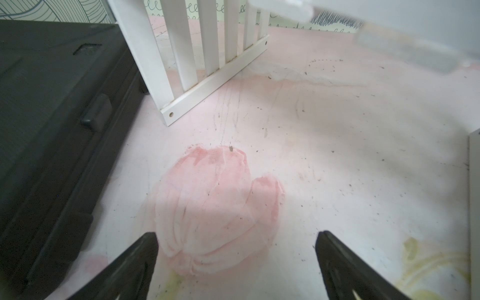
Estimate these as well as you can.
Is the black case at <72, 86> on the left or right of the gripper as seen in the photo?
Left.

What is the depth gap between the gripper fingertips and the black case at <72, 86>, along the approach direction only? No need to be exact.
0.07 metres.

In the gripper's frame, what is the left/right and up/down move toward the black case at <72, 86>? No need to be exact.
Left 0.13 metres, up 0.07 metres.

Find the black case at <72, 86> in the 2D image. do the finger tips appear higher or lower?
Lower.

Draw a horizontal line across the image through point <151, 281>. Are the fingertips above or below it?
Above.

